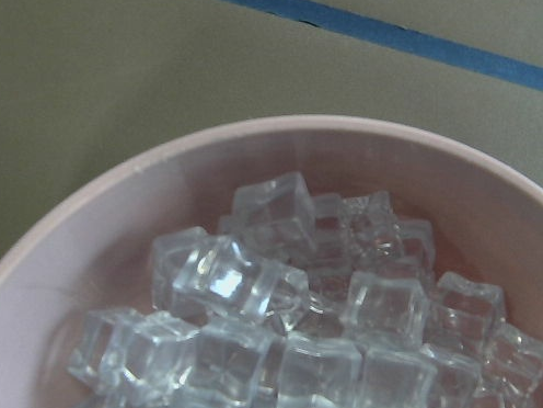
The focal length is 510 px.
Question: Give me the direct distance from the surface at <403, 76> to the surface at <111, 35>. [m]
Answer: approx 0.127 meters

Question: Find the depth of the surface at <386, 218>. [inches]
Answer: 6.9 inches, roughly.

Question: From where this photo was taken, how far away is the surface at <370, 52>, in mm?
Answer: 222 millimeters.

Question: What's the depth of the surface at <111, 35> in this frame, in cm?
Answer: 21.9 centimeters or so.

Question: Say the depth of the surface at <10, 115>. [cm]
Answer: Its depth is about 21.9 centimeters.

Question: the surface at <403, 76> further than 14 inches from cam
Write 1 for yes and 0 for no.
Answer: 0

